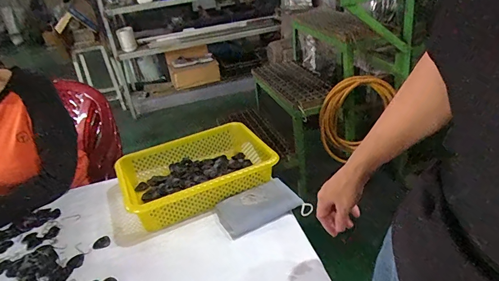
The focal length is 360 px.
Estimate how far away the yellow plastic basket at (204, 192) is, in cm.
89.7
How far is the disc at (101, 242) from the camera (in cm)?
77.9
